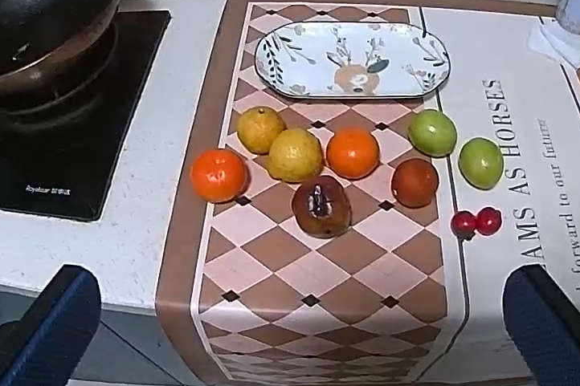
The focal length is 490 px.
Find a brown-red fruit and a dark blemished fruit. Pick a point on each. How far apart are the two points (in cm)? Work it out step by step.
Brown-red fruit: pixel (414, 180), depth ≈ 52.0 cm
Dark blemished fruit: pixel (320, 207), depth ≈ 48.7 cm
Gap in the image plane ≈ 10.7 cm
Depth gap = 52.0 - 48.7 = 3.3 cm
Straight-line distance = sqrt(gap in the image plane^2 + depth gap^2) = sqrt(10.7^2 + 3.3^2) = 11.2 cm
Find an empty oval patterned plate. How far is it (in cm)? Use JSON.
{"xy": [353, 60], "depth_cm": 69.4}
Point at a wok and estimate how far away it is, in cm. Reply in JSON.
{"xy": [31, 17], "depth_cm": 68.5}
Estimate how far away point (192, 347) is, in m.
0.53
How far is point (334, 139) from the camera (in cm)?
56.3
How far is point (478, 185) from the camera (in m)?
0.55
